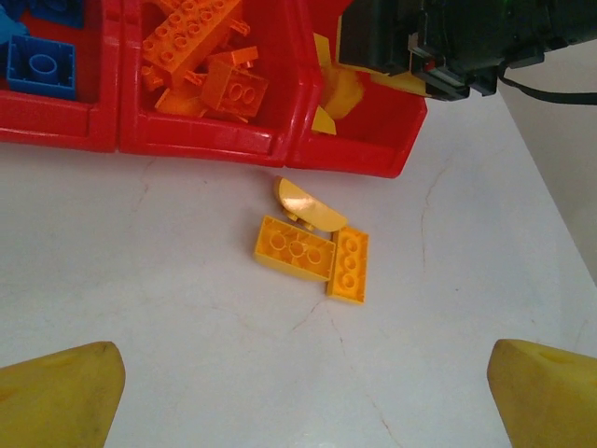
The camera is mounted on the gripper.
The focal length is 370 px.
The orange brick seen at 233,91 is on the left or the right of the end effector?
left
how far left right up down to get on the red tray seen at 84,123
(Unit: m)
left: 0.130 m; up: 0.032 m
What is the projected distance from the fingertips to the orange brick seen at 233,91 along the approach direction? (Unit: m)
about 0.222 m
